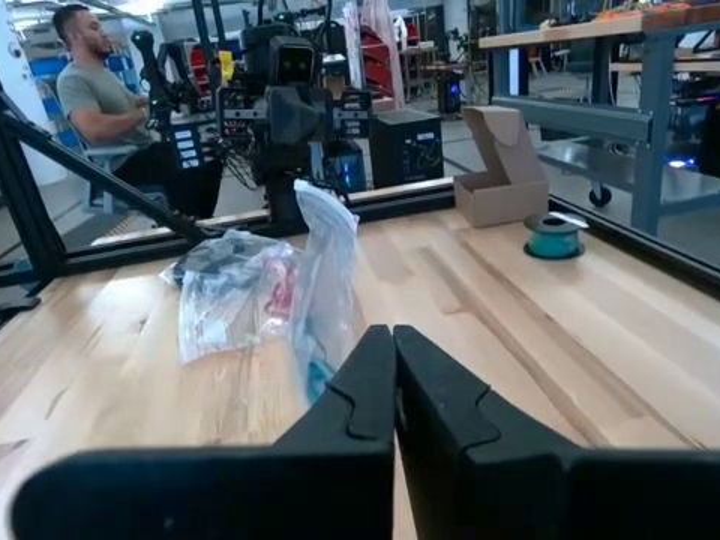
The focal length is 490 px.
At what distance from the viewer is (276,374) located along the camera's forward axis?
412 millimetres

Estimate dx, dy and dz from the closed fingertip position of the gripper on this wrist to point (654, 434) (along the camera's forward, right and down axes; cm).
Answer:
(19.1, 17.2, 8.3)

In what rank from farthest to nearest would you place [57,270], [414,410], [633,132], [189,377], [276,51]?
1. [633,132]
2. [57,270]
3. [276,51]
4. [189,377]
5. [414,410]

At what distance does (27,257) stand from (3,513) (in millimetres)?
501

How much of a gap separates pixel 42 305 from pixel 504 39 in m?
2.210

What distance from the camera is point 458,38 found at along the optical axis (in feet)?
15.402

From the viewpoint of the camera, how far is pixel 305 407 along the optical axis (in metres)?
0.367

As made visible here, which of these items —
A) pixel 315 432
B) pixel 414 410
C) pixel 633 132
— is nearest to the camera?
pixel 315 432

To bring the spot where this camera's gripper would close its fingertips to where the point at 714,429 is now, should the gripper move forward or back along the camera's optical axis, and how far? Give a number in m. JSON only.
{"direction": "forward", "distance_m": 0.187}

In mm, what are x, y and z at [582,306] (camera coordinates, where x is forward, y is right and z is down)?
(448, 204, 34)

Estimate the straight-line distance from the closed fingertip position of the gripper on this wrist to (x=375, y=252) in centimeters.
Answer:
52.6

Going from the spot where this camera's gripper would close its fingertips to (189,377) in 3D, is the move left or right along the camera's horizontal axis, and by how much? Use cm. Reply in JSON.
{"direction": "left", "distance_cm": 15.9}

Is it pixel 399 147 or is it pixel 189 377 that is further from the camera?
pixel 399 147

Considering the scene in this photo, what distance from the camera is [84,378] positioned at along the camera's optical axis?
444 mm

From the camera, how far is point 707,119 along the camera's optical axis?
2.667 metres

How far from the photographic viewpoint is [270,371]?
0.418 meters

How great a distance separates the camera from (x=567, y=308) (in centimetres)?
44.9

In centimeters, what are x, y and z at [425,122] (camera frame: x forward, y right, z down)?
(221.8, 29.6, -67.2)

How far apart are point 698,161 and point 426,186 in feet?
8.837

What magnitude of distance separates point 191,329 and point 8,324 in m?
0.267

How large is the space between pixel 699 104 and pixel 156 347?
317.1cm

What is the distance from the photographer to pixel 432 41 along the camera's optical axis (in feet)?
15.485

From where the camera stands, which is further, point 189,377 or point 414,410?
point 189,377

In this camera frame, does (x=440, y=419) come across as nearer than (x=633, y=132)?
Yes

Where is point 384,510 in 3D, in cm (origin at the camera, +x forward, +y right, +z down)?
(3.7, 0.2, 1.8)

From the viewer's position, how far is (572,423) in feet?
1.040

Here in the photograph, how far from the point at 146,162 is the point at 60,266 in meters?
1.700
